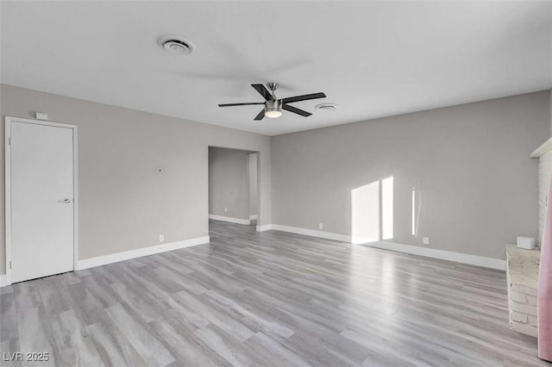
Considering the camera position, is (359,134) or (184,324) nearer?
(184,324)

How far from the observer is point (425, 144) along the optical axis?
451 cm

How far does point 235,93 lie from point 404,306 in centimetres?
339

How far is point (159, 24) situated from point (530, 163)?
4944 mm

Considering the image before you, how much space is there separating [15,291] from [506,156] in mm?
6922

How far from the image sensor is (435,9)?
1.87 meters

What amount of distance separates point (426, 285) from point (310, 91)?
2985 mm

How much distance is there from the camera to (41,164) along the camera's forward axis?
11.7 ft

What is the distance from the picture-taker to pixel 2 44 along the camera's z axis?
232 centimetres

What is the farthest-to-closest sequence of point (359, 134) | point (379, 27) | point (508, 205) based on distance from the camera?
point (359, 134)
point (508, 205)
point (379, 27)

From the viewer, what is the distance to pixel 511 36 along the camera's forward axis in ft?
7.22

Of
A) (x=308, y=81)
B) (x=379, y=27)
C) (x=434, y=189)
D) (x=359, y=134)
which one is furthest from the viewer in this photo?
(x=359, y=134)

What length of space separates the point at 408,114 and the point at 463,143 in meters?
1.05

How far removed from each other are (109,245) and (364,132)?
520 centimetres

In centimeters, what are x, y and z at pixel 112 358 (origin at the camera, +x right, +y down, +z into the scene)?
(-124, 133, 191)

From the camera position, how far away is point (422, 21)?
2.00m

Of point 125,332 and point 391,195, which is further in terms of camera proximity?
point 391,195

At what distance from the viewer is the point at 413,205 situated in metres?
4.63

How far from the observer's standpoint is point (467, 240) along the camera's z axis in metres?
4.10

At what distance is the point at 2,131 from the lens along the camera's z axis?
330 cm

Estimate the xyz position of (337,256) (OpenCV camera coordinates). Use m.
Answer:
(1.11, 1.31, 4.52)

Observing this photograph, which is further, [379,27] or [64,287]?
[64,287]

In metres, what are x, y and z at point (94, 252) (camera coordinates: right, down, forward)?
(-2.90, 1.11, 4.02)
